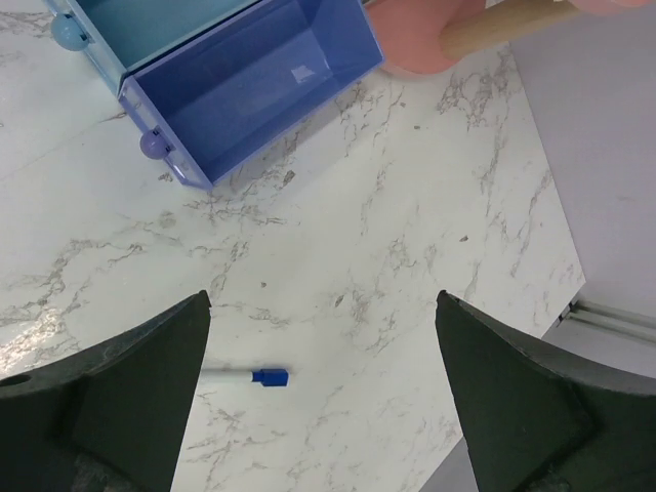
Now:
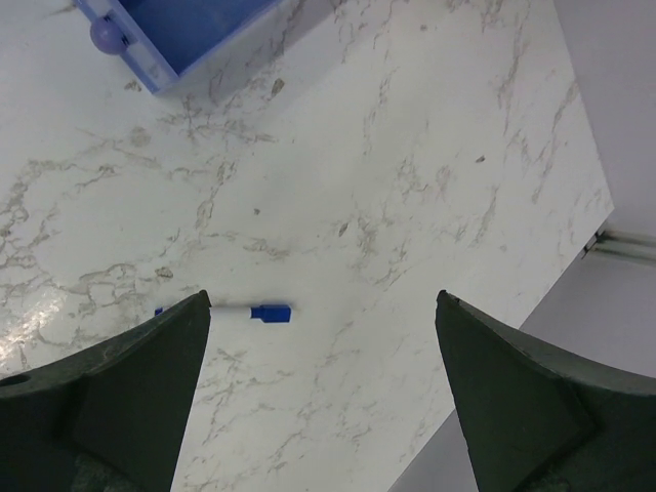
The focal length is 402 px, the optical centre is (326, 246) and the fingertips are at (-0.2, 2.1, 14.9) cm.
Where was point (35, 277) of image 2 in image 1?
[63, 341]
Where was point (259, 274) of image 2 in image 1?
[262, 340]
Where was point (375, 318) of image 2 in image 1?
[364, 382]
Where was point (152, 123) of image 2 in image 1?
[179, 208]
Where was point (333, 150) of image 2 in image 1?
[334, 231]
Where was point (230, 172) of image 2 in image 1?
[242, 250]
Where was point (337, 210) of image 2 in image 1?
[334, 284]
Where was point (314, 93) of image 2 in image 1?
[320, 182]
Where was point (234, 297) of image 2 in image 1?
[238, 362]
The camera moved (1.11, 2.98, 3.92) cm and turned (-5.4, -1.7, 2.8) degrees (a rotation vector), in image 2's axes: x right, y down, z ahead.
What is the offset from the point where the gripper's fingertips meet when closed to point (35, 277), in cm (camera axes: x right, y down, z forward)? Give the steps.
Match in image 1: (63, 341)
Lens distortion: small
Without the rotation = (63, 341) rotated by (5.4, 1.7, -2.8) degrees = (88, 312)
Shift in x = 88 - 35 = 53 px
Pixels from centre = 88 - 326 = -238 px
Depth = (focal length × move right - pixels from centre × move ahead) / shift = (402 × 1.11 - (-238) × 3.92) / 53 = (446.22 - (-932.96)) / 53 = 1379.18 / 53 = 26.0 cm
Right of the camera ≈ -19.1 cm
Down from the camera ≈ 2.0 cm
Offset = (right, down, depth) - fingertips = (-19.1, 2.0, 26.0) - (-0.2, 2.1, 14.9) = (-18.9, -0.1, 11.1) cm
Between the fingers? no
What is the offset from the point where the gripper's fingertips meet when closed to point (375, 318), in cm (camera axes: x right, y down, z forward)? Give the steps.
Match in image 1: (364, 382)
Lens distortion: small
Without the rotation = (364, 382) rotated by (5.4, 1.7, -2.8) degrees = (380, 339)
Shift in y = 339 - 318 = 21 px
Pixels from centre = 339 - 246 = 93 px
Depth = (focal length × move down - pixels from centre × move ahead) / shift = (402 × 2.98 - 93 × 3.92) / 21 = (1197.96 - 364.56) / 21 = 833.4 / 21 = 39.7 cm
Right of the camera = (x - centre x) × depth / focal length = (375 - 326) × 39.7 / 402 = 4.8 cm
Down from the camera = (y - centre y) × depth / focal length = (318 - 246) × 39.7 / 402 = 7.1 cm
Offset = (right, down, depth) - fingertips = (4.8, 7.1, 39.7) - (-0.2, 2.1, 14.9) = (5.0, 5.0, 24.8) cm
Between the fingers? no
